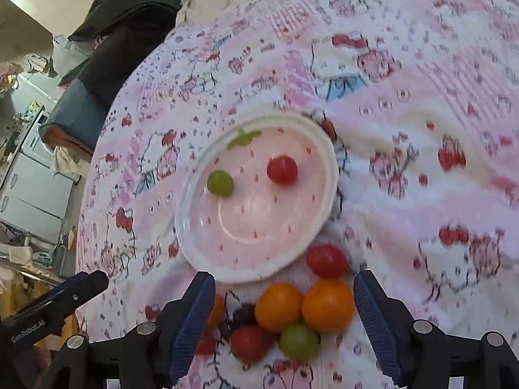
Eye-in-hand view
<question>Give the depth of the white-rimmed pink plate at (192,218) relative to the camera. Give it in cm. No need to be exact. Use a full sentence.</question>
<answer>Along the camera's viewing axis, the white-rimmed pink plate at (192,218) is 31 cm out.</answer>
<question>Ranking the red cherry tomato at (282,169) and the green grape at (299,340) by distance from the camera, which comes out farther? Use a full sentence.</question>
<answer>Between the red cherry tomato at (282,169) and the green grape at (299,340), the object deeper in the scene is the red cherry tomato.</answer>
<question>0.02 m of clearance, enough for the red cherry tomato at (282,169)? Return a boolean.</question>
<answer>False</answer>
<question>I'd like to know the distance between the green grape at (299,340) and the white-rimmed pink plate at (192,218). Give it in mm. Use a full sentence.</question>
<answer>A string stretched from the green grape at (299,340) to the white-rimmed pink plate at (192,218) would measure 197 mm.</answer>
